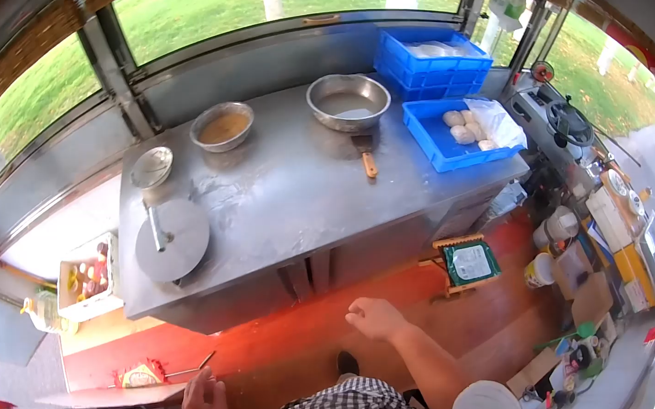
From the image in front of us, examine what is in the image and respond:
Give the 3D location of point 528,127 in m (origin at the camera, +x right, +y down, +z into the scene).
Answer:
(1.487, -0.627, 1.686)

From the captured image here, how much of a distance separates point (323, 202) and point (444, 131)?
1.765 ft

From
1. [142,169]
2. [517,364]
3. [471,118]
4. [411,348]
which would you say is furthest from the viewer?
[517,364]

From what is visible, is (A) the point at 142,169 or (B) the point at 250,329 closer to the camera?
(A) the point at 142,169

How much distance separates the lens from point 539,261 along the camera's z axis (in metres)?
1.396

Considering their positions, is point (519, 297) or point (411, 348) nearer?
point (411, 348)

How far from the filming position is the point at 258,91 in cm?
115.9

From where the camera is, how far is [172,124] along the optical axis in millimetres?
994

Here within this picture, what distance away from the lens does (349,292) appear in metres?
1.397

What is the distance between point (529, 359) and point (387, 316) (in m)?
1.548

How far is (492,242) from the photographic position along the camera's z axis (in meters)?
1.681

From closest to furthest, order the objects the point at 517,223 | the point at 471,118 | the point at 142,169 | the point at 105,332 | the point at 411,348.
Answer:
the point at 411,348 < the point at 142,169 < the point at 471,118 < the point at 105,332 < the point at 517,223

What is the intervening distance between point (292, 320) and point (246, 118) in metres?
0.990

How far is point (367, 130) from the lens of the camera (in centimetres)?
94.1

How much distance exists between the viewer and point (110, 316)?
134.6 centimetres

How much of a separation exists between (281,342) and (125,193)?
3.367ft

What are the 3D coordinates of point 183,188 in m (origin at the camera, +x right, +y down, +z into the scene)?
(-0.466, -0.060, 0.835)

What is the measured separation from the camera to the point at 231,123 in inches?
37.24

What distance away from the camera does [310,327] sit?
1.332 metres

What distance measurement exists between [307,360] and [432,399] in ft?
3.498

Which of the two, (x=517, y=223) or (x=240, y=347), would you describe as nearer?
(x=240, y=347)

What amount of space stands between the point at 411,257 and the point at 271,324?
83.5 cm

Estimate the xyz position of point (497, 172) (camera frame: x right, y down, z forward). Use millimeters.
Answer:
(694, -152, 1015)
